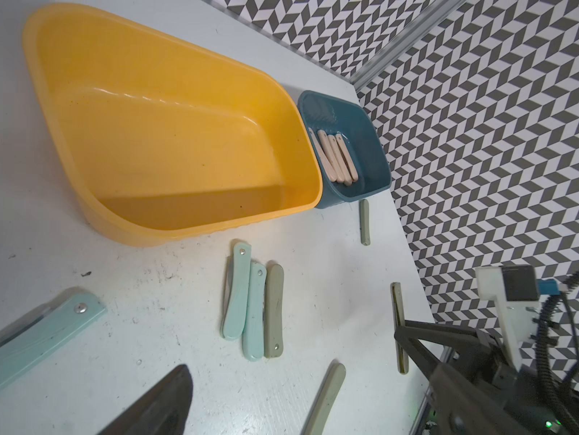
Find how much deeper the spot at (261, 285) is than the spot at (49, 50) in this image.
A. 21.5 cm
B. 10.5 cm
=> B. 10.5 cm
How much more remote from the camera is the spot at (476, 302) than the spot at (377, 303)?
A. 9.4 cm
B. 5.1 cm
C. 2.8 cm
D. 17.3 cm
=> D. 17.3 cm
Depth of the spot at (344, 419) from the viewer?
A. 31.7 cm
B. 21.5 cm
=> A. 31.7 cm
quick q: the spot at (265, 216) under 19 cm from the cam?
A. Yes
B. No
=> B. No
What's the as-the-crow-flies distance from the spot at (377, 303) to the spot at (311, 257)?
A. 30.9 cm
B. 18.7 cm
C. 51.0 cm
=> B. 18.7 cm
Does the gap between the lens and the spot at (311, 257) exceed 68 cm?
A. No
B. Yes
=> A. No
